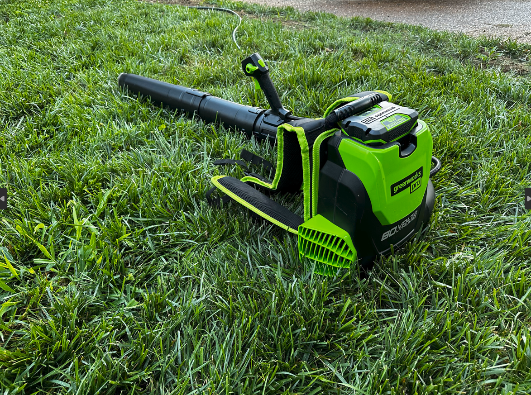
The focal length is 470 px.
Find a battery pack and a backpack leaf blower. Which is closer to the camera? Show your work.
Battery pack: pixel (380, 123), depth ≈ 110.5 cm
Backpack leaf blower: pixel (322, 164), depth ≈ 121.9 cm
Compare the depths: 110.5 < 121.9
Closer: battery pack
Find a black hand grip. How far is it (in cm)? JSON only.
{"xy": [357, 106], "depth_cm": 117.7}
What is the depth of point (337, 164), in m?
1.161
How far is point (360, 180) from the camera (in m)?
1.108
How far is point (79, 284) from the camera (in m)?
1.308
